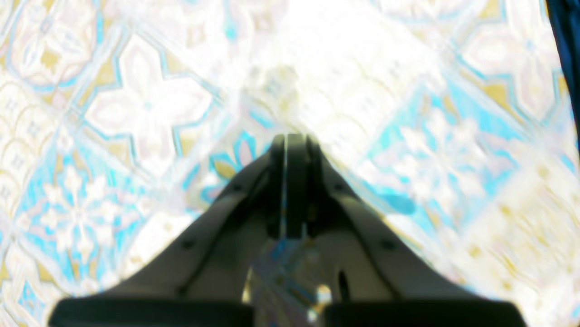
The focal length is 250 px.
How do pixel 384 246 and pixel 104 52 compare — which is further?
pixel 104 52

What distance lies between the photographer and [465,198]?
0.159 meters

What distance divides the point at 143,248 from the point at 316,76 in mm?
167

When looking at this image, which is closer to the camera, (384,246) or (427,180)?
(384,246)

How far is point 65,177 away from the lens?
0.555 feet

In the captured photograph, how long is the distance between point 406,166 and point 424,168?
0.038 feet

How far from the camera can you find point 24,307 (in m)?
0.178

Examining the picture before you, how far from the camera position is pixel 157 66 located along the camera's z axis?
161 mm

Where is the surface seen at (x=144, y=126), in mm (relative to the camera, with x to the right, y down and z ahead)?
(-101, -27, 165)

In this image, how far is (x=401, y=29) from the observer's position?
0.504ft

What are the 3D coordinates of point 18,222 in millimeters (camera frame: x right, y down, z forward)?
(-199, 40, 173)

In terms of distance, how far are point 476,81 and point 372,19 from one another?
0.251ft

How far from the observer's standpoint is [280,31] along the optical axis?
15.7 centimetres

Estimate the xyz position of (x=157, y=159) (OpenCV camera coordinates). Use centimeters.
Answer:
(-9.3, -0.5, 16.6)

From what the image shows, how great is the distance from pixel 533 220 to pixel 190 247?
0.205m

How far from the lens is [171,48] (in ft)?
0.526

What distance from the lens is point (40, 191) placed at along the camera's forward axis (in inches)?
6.71

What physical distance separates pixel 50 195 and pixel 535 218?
0.328m

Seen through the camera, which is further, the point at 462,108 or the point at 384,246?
the point at 462,108

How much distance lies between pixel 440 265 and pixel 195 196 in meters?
0.170

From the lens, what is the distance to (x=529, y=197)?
0.156m
